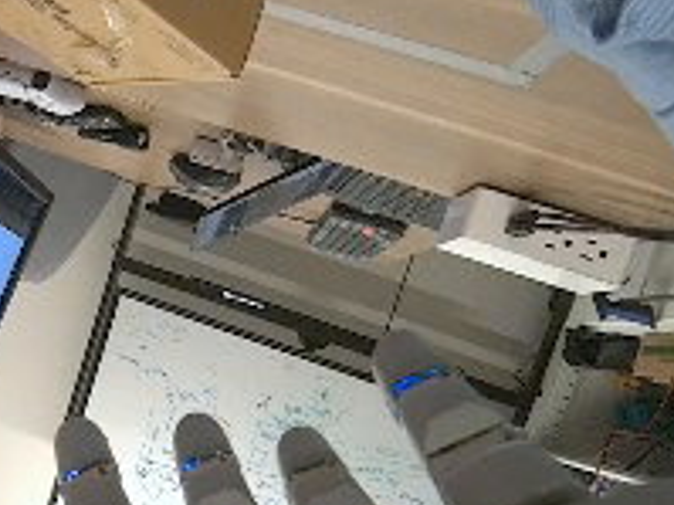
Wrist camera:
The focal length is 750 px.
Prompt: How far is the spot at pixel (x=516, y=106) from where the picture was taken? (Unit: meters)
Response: 0.60

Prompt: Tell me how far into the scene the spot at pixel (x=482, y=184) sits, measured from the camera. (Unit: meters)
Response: 0.77

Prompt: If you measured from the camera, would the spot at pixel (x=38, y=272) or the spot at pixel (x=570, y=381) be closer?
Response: spot at pixel (x=38, y=272)

